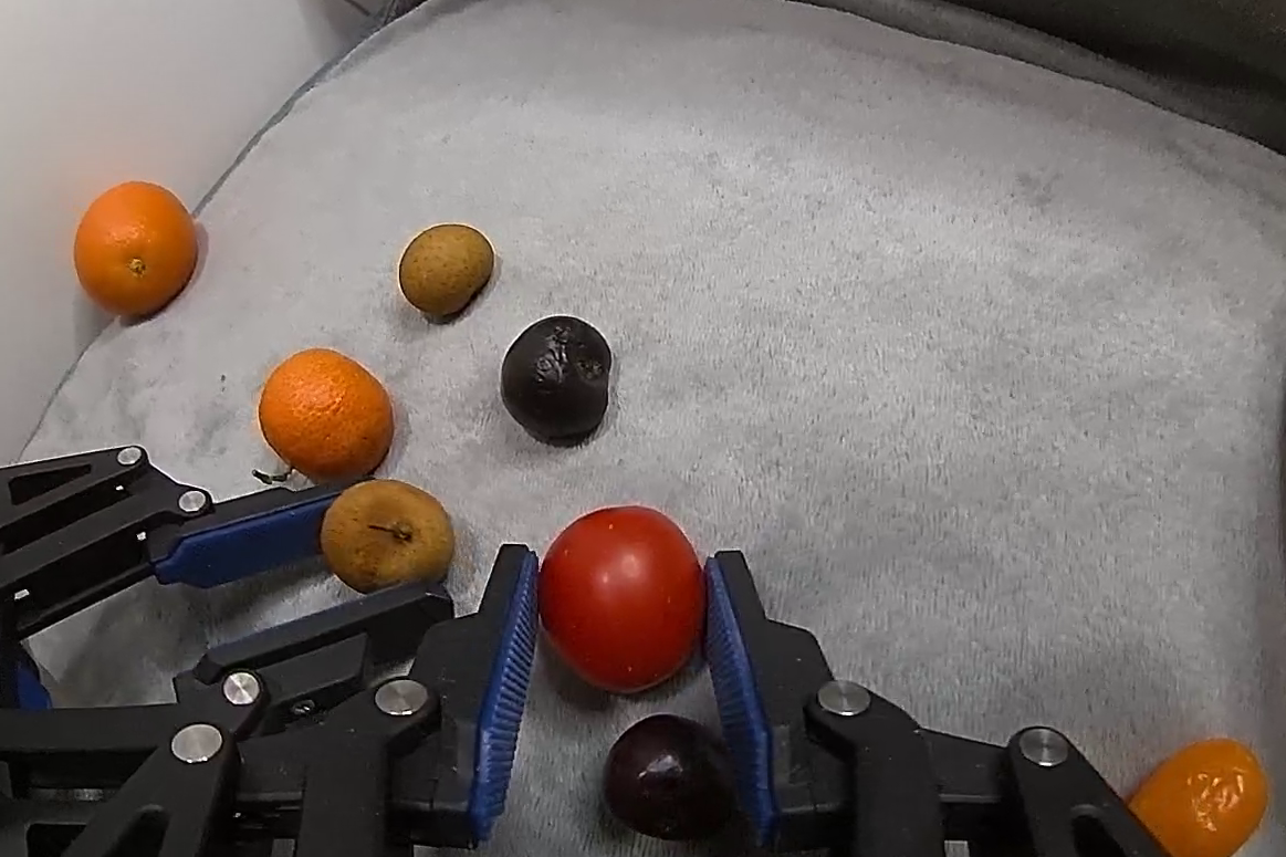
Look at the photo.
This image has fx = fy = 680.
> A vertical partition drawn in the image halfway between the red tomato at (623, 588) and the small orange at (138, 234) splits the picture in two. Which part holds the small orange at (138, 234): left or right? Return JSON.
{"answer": "left"}
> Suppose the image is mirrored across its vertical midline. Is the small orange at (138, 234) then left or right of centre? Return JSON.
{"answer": "right"}
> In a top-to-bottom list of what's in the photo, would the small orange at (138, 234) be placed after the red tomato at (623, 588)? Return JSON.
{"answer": "no"}
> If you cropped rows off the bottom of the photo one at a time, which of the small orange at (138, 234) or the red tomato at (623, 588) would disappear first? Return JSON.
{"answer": "the red tomato"}
